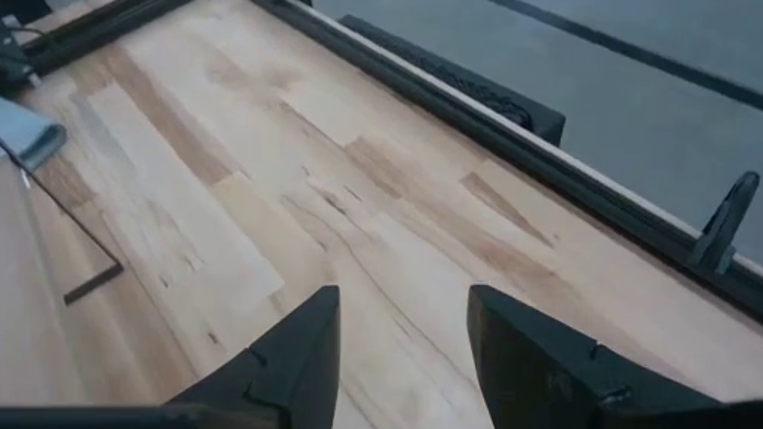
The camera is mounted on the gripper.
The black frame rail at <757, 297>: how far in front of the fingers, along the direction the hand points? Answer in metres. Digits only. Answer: 0.196
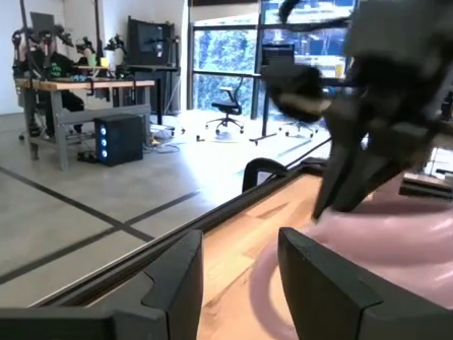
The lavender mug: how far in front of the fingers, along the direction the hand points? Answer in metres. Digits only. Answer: 0.060
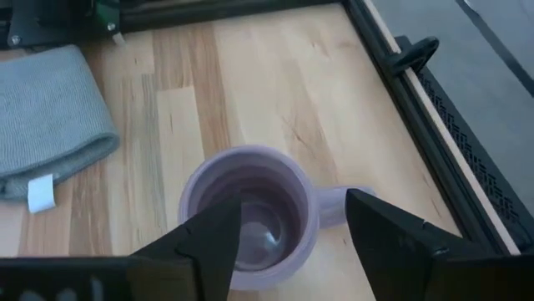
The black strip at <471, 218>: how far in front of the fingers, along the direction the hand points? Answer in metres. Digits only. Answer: 0.122
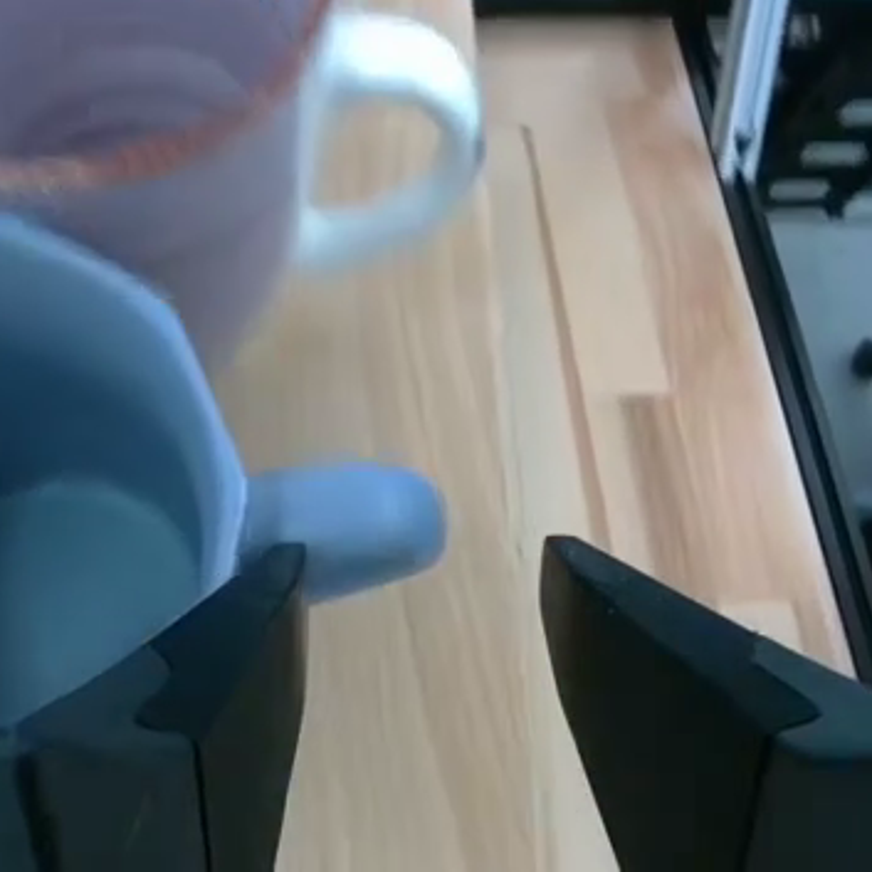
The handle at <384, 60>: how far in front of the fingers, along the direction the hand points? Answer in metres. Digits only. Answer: 0.050
